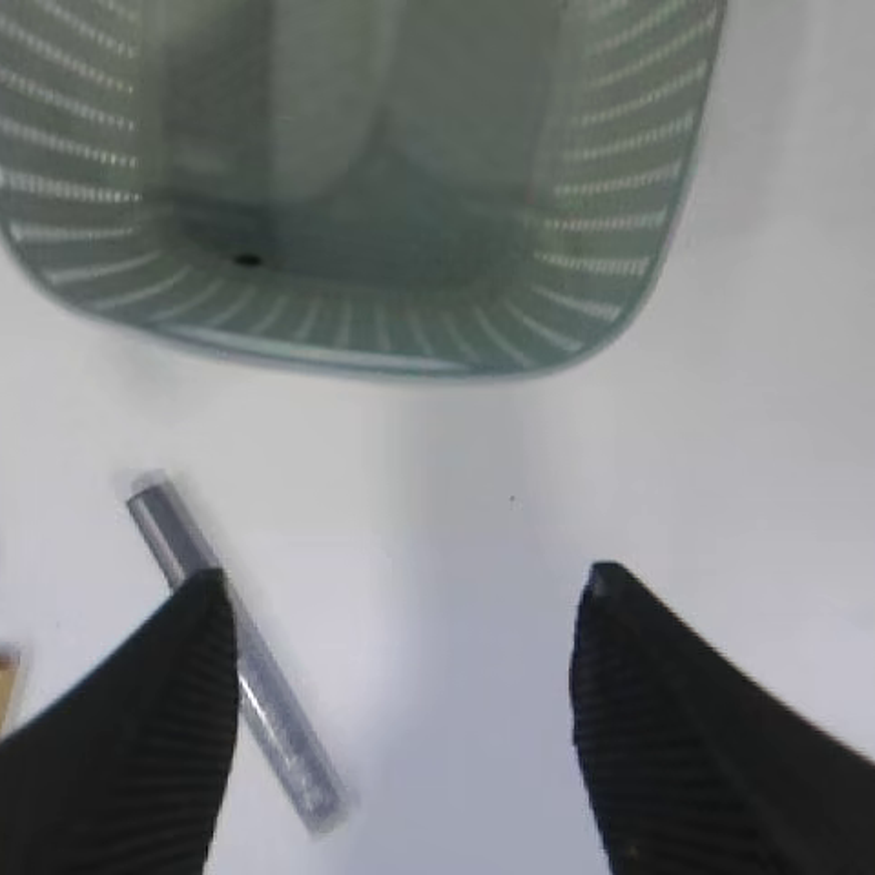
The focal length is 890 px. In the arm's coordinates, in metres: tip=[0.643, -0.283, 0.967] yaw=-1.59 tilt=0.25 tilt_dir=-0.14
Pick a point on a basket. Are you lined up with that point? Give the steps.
Basket: at (354, 183)
Going straight down, the gripper lands at: (375, 385)
Gap right in the image: about -0.006 m
Gap up in the image: about 0.064 m
Image right, in the arm's axes = (cos(yaw), sin(yaw)) = (cos(-1.59), sin(-1.59)) = (-0.019, -1.000)
Image up, in the arm's axes = (-sin(yaw), cos(yaw)) = (1.000, -0.019)
Move = gap right * image right + gap up * image up = -0.006 * (-0.019, -1.000) + 0.064 * (1.000, -0.019) = (0.064, 0.005) m
Target = tip + move = (0.643, -0.283) + (0.064, 0.005) = (0.707, -0.278) m
Distance to move = sqrt(0.064^2 + 0.005^2) = 0.064 m
Lined up (within 0.02 m)? 0.064 >= 0.02, so no
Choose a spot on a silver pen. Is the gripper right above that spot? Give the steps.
Silver pen: at (268, 700)
Going straight down, the gripper lands at: (375, 385)
Gap right in the image: about -0.035 m
Gap up in the image: about -0.101 m
Image right, in the arm's axes = (cos(yaw), sin(yaw)) = (cos(-1.59), sin(-1.59)) = (-0.019, -1.000)
Image up, in the arm's axes = (-sin(yaw), cos(yaw)) = (1.000, -0.019)
Move = gap right * image right + gap up * image up = -0.035 * (-0.019, -1.000) + (-0.101) * (1.000, -0.019) = (-0.100, 0.037) m
Target = tip + move = (0.643, -0.283) + (-0.100, 0.037) = (0.543, -0.246) m
Distance to move = sqrt((-0.100)^2 + 0.037^2) = 0.107 m
Lined up (within 0.02 m)? 0.107 >= 0.02, so no
